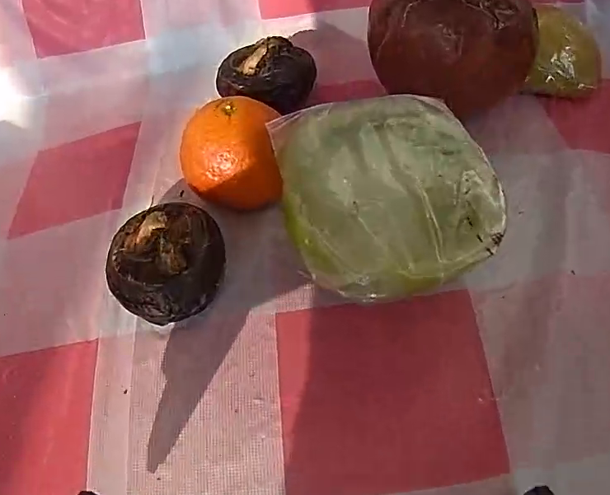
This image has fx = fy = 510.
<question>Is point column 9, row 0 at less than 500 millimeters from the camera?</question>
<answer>yes</answer>
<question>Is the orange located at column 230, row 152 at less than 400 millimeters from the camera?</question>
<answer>yes</answer>
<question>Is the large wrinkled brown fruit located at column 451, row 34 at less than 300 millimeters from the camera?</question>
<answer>yes</answer>
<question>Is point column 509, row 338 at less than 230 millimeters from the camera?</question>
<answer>yes</answer>
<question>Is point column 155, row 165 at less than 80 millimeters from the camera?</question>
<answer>no</answer>
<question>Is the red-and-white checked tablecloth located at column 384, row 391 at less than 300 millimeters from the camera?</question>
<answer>yes</answer>
